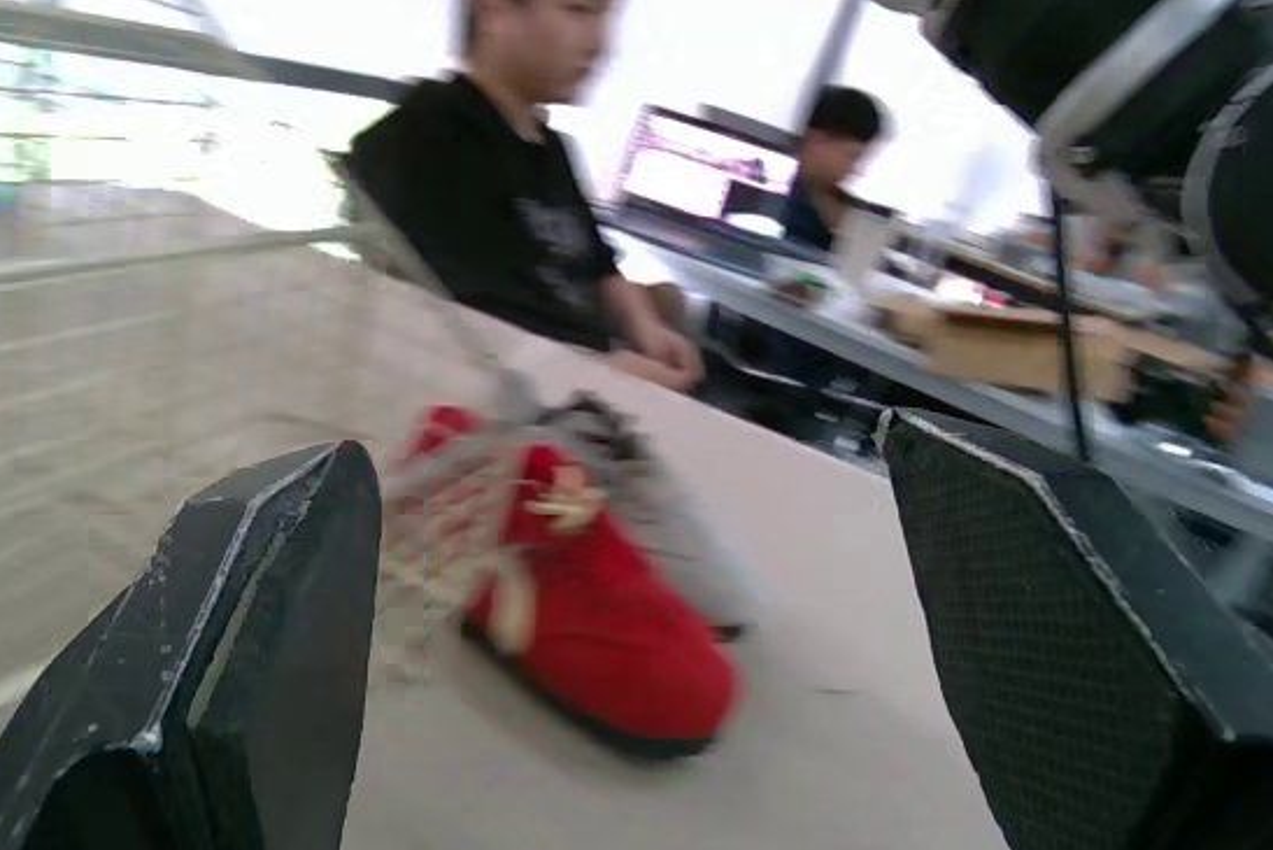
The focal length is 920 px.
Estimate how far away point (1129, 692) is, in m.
0.062
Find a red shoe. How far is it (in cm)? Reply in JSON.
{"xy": [573, 613], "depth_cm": 32.6}
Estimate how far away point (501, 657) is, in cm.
34.8
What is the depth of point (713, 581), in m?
0.379
